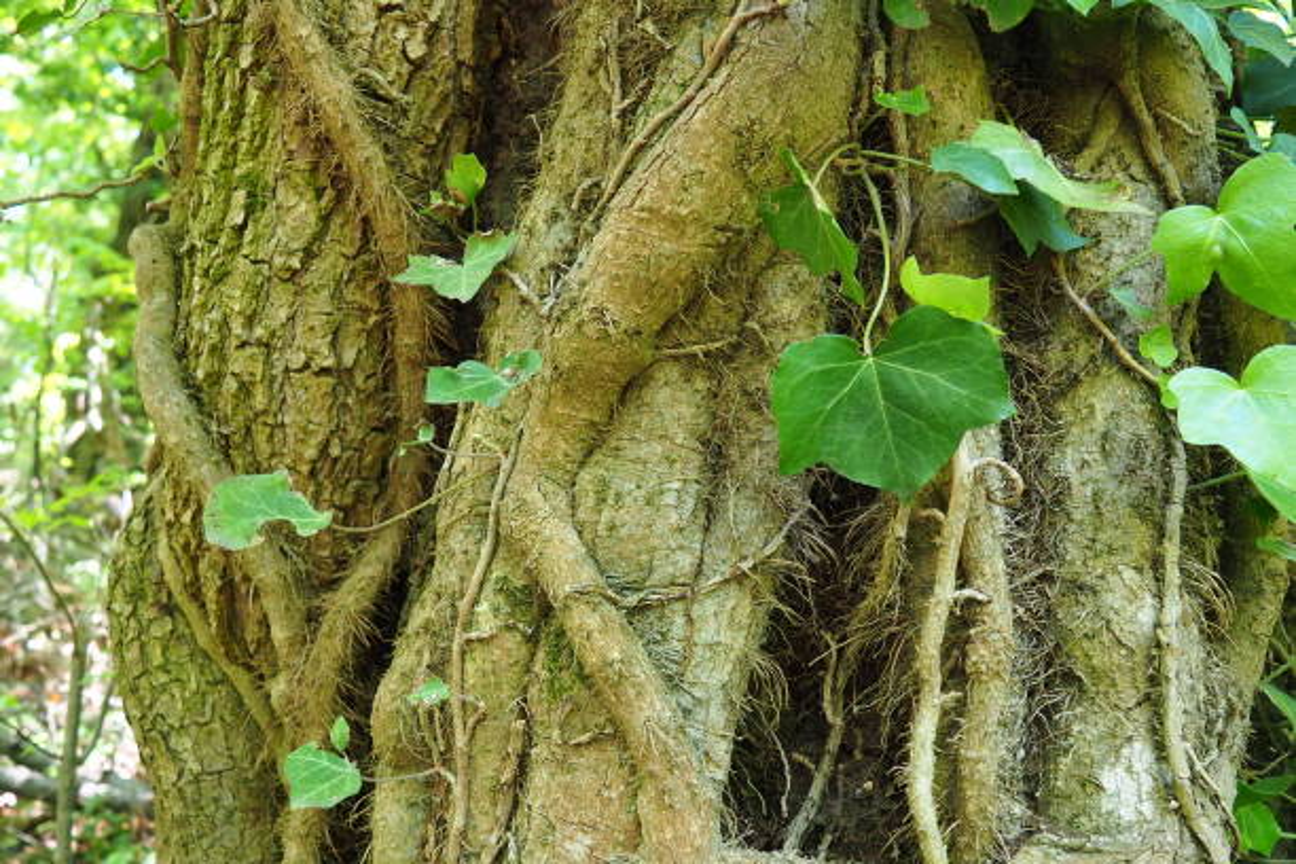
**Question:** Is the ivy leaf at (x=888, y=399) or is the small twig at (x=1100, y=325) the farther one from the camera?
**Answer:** small twig

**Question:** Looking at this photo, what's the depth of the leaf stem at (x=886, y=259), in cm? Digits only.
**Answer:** 55.3

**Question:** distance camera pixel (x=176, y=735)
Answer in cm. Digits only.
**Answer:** 67.2

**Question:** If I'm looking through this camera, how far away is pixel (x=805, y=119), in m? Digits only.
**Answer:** 0.574

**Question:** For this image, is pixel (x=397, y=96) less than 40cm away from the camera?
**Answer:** No

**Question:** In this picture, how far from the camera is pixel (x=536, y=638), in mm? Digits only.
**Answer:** 571

